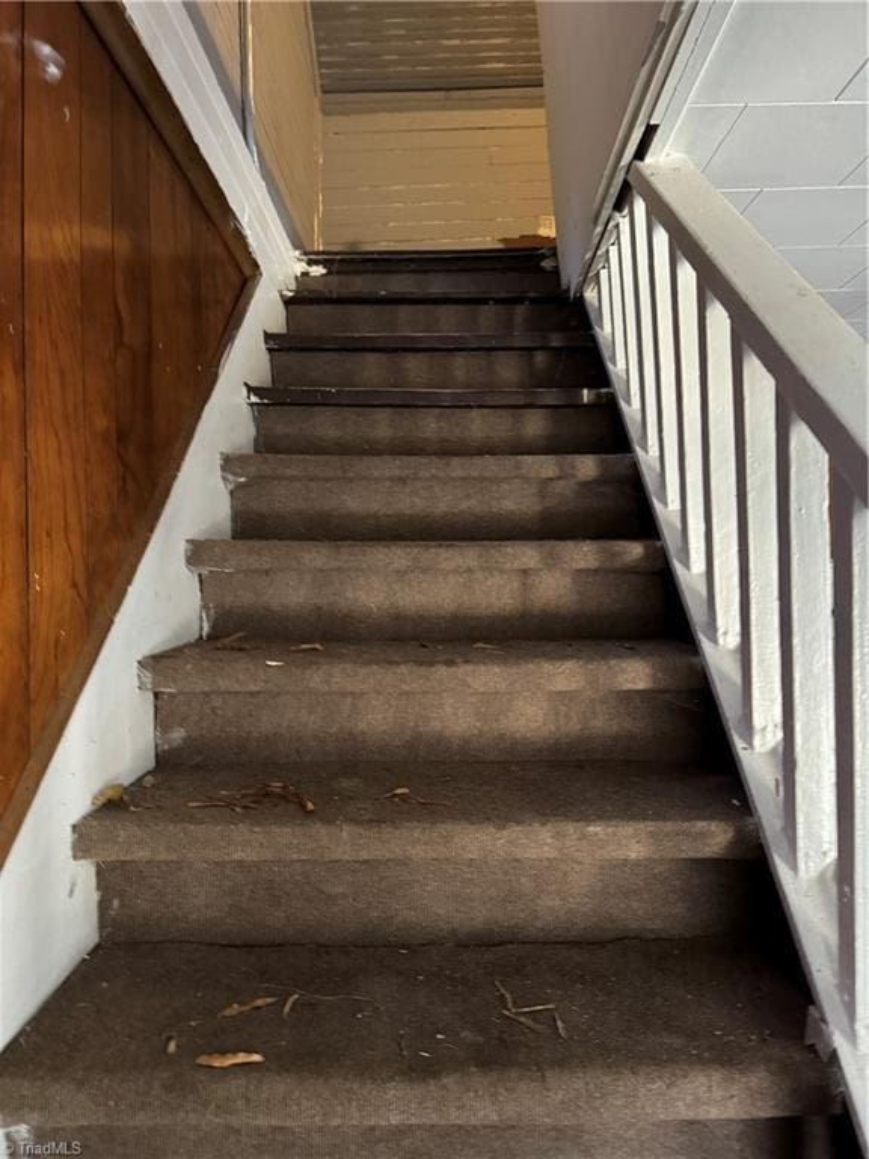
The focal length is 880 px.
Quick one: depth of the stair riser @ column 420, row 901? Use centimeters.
about 114 cm
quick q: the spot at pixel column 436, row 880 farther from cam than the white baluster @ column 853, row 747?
yes
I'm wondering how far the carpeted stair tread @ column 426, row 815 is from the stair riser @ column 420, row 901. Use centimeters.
about 12 cm
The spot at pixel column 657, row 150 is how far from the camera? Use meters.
about 1.42 m
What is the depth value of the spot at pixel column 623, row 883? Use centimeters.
about 115 cm
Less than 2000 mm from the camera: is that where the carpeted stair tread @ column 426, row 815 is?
yes
